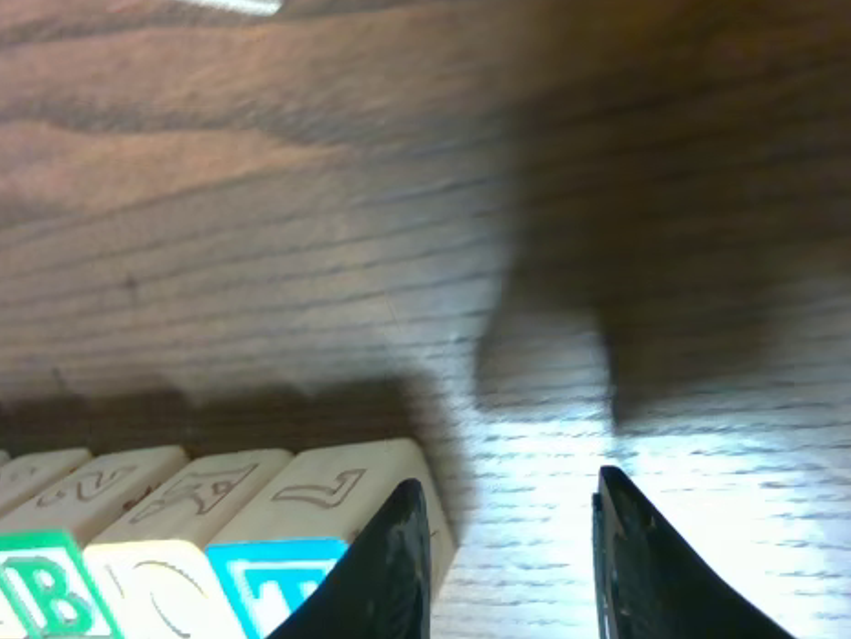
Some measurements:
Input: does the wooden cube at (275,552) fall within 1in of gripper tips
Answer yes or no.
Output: No.
